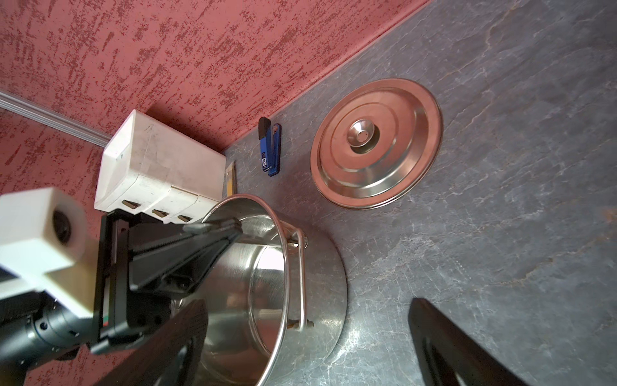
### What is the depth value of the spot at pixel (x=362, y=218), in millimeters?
391 millimeters from the camera.

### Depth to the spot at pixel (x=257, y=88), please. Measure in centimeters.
About 63.3 centimeters from the camera.

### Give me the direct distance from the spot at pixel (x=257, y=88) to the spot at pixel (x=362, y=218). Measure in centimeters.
Close to 47.0 centimeters.

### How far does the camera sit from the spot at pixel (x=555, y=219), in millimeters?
Roughly 247 millimeters from the viewpoint.

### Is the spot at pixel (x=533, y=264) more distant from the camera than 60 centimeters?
no

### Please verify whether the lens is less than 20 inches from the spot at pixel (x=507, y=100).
yes

